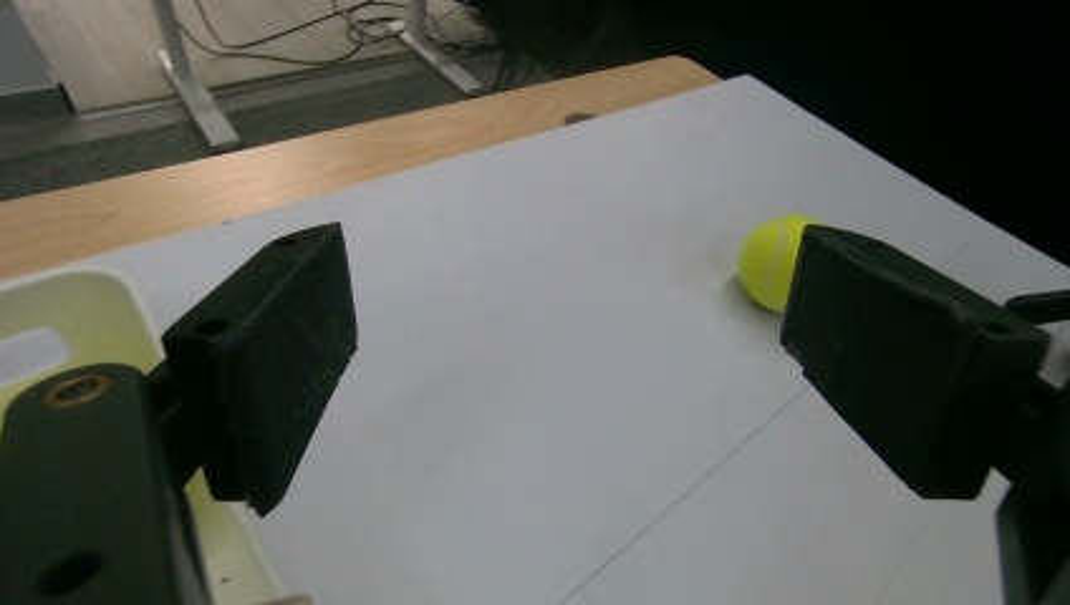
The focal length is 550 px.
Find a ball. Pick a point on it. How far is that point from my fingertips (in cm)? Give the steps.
Where the fingertips would meet: at (559, 279), depth ~ 10.8 cm
Ball: at (770, 258), depth ~ 35.5 cm
Ahead = object depth - fingertip depth = 35.5 - 10.8 = 24.7 cm
Right of the fingertips ~ 14.9 cm
Down from the fingertips ~ -2.4 cm
Total distance = sqrt(ahead**2 + right**2 + down**2) = sqrt(24.7**2 + 14.9**2 + (-2.4)**2) = 28.9 cm
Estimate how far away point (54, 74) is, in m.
1.466
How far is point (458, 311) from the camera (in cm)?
34.0
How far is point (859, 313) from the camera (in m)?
0.082
